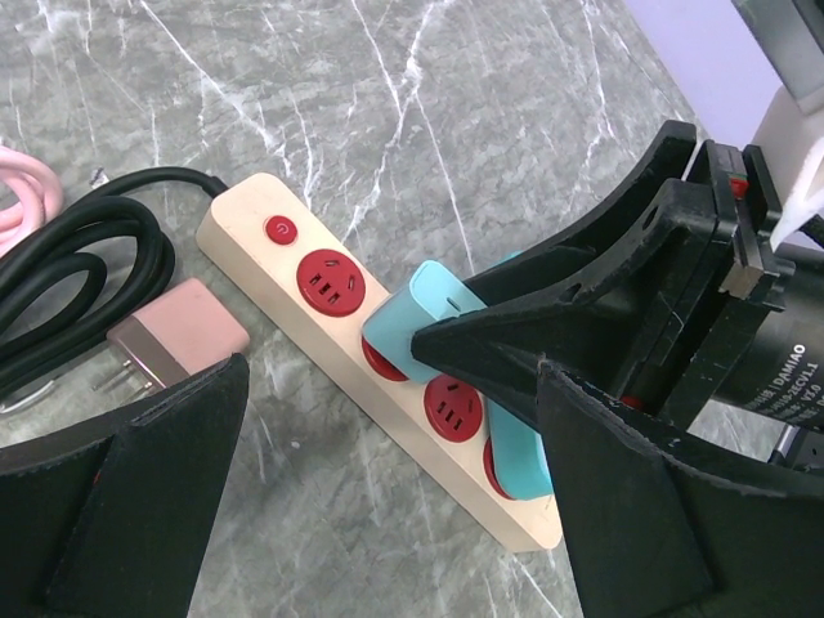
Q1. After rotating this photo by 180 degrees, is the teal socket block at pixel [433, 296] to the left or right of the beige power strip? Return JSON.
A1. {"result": "left"}

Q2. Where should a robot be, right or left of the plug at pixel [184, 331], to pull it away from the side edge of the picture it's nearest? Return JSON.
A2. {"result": "right"}

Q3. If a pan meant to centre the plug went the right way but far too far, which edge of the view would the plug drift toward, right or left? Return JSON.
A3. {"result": "right"}

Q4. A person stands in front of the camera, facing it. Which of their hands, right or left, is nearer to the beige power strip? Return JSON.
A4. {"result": "right"}

